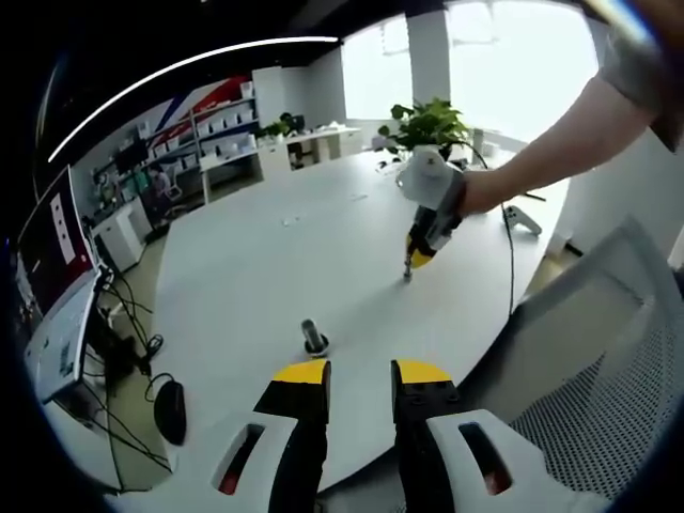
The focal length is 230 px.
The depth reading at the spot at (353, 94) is 351.2 centimetres.
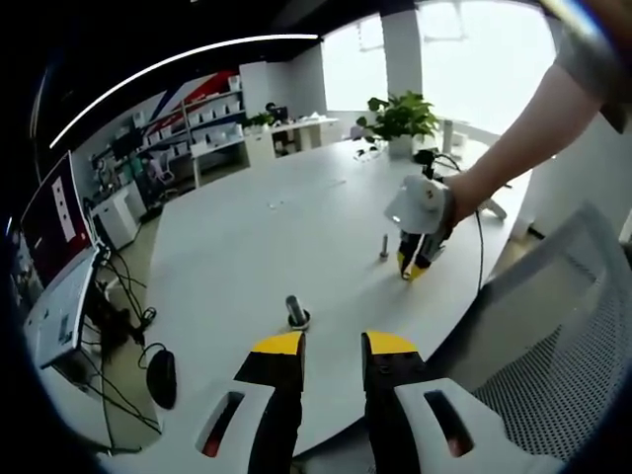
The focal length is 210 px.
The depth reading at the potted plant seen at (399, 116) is 82.2 centimetres.
